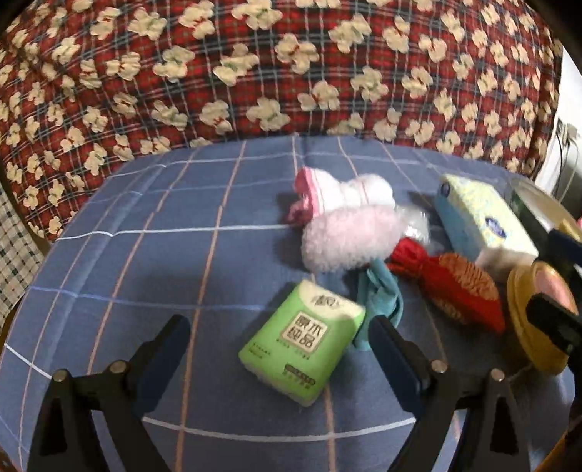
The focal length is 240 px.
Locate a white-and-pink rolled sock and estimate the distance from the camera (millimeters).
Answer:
(342, 193), 194 millimeters

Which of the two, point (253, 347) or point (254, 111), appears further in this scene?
point (254, 111)

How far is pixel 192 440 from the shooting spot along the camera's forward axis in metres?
0.090

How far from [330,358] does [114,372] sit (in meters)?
0.104

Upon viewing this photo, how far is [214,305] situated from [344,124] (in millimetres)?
407

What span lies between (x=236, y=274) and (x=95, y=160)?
0.522 m

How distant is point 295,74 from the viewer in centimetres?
33.6

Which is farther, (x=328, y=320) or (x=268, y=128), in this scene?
(x=268, y=128)

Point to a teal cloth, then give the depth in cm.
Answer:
[381,294], 13.7 cm

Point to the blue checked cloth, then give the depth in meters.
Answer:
(131,266), 0.189 meters

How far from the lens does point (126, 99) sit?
12.35 inches

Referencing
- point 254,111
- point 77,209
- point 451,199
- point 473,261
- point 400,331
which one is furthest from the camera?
point 77,209

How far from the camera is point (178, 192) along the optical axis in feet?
0.945

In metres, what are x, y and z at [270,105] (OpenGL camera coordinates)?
(-0.034, 0.237, -0.377)

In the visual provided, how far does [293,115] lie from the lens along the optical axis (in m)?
0.396

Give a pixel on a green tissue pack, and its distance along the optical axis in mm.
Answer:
[304, 340], 120 mm

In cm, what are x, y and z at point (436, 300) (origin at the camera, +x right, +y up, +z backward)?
(11.5, -4.8, -15.4)

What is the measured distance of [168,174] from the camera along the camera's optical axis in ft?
1.096

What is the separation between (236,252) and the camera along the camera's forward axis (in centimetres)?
20.7

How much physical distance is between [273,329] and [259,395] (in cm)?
4.5

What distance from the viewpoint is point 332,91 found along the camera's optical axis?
36.3 centimetres
